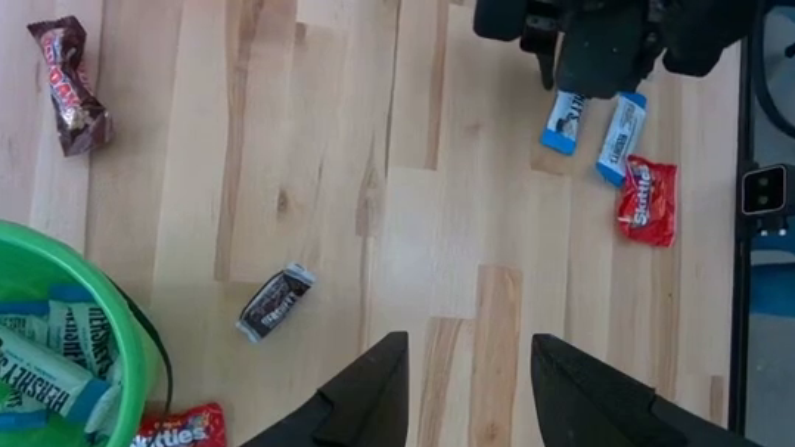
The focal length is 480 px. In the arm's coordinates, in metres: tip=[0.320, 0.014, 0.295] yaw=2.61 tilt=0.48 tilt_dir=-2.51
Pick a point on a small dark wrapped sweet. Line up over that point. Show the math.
Small dark wrapped sweet: pixel (273, 301)
Going straight down, the gripper lands at: (370, 324)
Gap right in the picture: about -0.077 m
Gap up in the picture: about 0.019 m
Picture right, in the arm's axes = (cos(yaw), sin(yaw)) = (cos(2.61), sin(2.61)) = (-0.862, 0.507)
Picture up, in the arm's axes = (-sin(yaw), cos(yaw)) = (-0.507, -0.862)
Move = gap right * picture right + gap up * picture up = -0.077 * (-0.862, 0.507) + 0.019 * (-0.507, -0.862) = (0.057, -0.055) m
Goal = tip + move = (0.320, 0.014) + (0.057, -0.055) = (0.377, -0.041) m
Distance to move = sqrt(0.057^2 + (-0.055)^2) = 0.079 m
Lined up before moving (within 0.02 m)? 0.079 >= 0.02, so no
